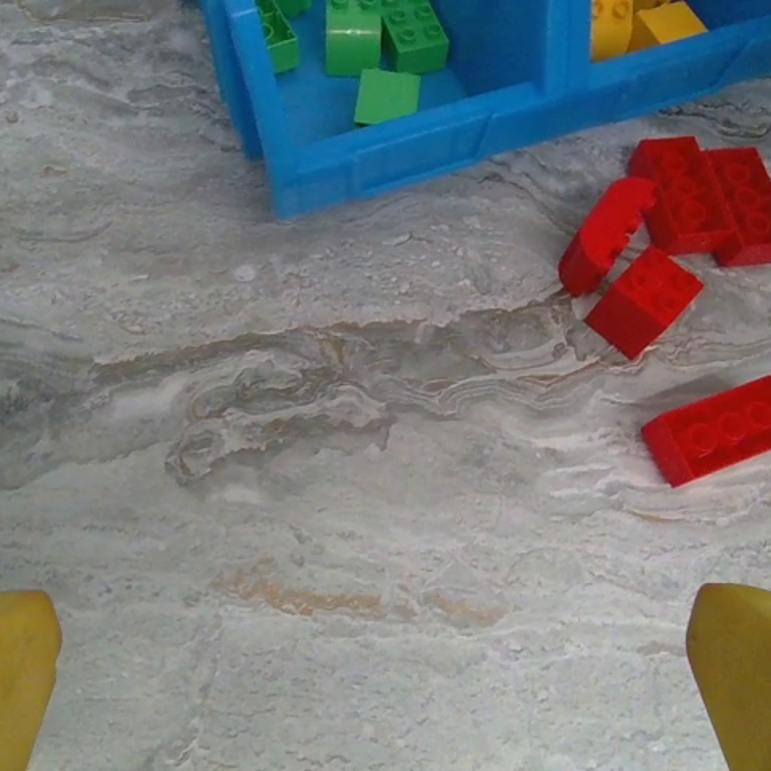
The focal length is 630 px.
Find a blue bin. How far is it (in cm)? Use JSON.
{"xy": [519, 84], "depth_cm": 30.8}
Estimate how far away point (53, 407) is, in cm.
29.6
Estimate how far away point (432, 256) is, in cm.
33.5
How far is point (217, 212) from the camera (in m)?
0.340
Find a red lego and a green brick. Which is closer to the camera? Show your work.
Red lego: at (736, 424), depth ~ 28.5 cm
Green brick: at (387, 95), depth ~ 32.9 cm
Comparison: 28.5 < 32.9
Answer: red lego
